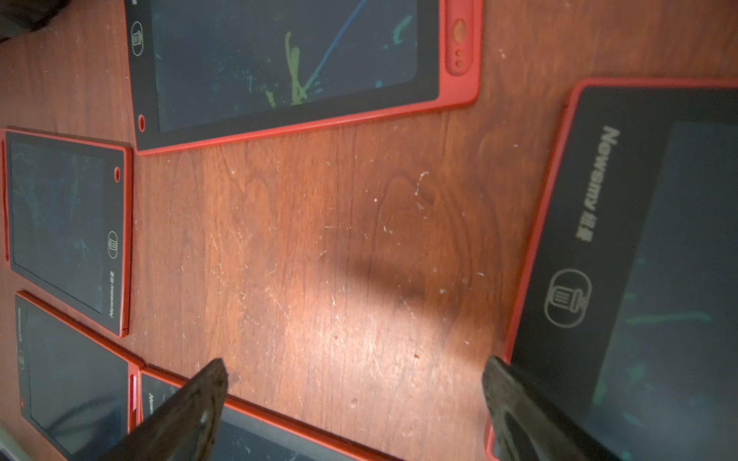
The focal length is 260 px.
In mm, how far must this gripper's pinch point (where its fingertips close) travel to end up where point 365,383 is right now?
41

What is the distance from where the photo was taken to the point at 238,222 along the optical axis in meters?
0.153

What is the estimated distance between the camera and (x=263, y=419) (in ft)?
0.507

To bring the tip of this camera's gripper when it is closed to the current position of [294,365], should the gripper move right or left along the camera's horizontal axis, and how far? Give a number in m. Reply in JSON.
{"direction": "left", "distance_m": 0.037}

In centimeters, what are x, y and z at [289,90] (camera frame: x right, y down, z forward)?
(-3.5, -6.6, 13.3)

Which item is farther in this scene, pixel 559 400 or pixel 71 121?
pixel 71 121

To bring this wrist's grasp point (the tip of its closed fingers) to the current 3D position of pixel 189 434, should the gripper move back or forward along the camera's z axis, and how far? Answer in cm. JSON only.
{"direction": "back", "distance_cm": 2.5}

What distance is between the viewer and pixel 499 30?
3.89 inches

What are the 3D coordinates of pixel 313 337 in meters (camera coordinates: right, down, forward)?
(-0.024, 0.055, 0.139)

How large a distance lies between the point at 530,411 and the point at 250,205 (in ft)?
0.485

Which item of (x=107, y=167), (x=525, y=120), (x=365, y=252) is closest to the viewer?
(x=525, y=120)

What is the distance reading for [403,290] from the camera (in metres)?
0.119

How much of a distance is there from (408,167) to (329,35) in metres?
0.071

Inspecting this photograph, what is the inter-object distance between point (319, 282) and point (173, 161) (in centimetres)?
12.7

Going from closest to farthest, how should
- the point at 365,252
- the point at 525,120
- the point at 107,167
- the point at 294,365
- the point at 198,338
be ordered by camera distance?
the point at 525,120
the point at 365,252
the point at 294,365
the point at 198,338
the point at 107,167

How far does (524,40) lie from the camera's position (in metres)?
0.096

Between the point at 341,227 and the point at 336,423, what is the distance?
9.8cm

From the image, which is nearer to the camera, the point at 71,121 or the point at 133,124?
the point at 133,124

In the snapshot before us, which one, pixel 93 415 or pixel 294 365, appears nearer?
pixel 294 365

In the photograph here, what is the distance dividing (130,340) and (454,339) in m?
0.245

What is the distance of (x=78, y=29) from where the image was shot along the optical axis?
0.199 meters

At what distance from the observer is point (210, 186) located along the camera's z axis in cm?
16.0

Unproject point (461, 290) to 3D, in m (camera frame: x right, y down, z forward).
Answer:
(0.044, 0.025, 0.110)

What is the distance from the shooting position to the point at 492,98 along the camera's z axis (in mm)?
101

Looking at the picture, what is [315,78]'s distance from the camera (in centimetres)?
12.7

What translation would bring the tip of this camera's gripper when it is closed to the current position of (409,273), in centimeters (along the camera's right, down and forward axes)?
(2.2, -3.1, 2.3)

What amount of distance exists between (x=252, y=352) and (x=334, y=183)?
0.108 meters
